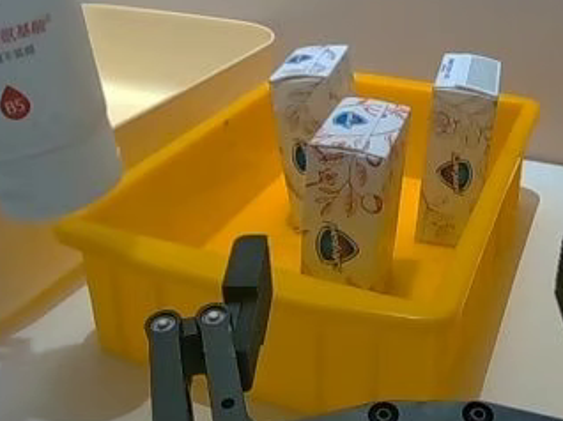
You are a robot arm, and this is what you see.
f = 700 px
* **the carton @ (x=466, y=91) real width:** 3 cm
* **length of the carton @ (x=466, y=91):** 11 cm
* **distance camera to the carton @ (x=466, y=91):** 37 cm
